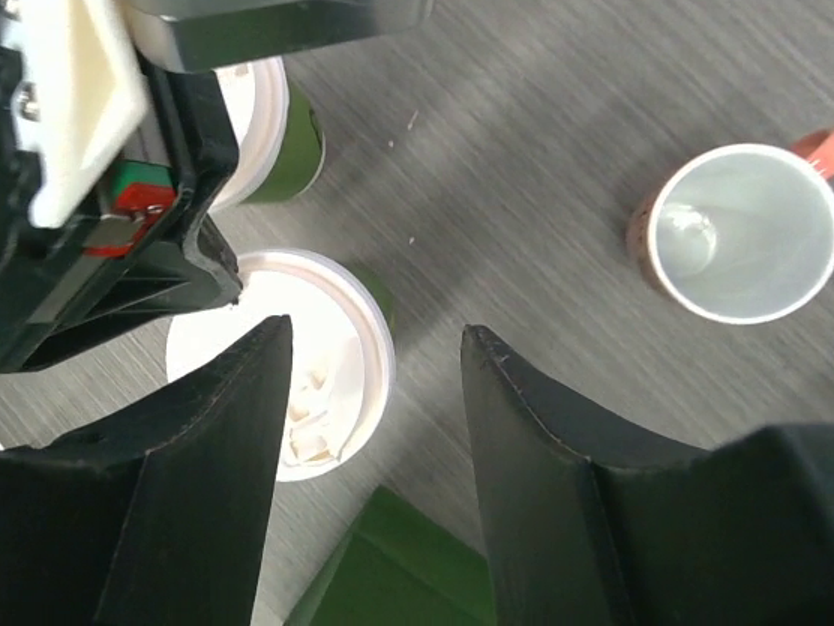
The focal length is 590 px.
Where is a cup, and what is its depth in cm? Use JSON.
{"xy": [737, 239], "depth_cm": 27.4}
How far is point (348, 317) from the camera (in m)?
0.210
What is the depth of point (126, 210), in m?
0.091
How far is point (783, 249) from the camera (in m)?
0.234
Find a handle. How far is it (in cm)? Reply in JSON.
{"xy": [827, 149], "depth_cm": 23.1}
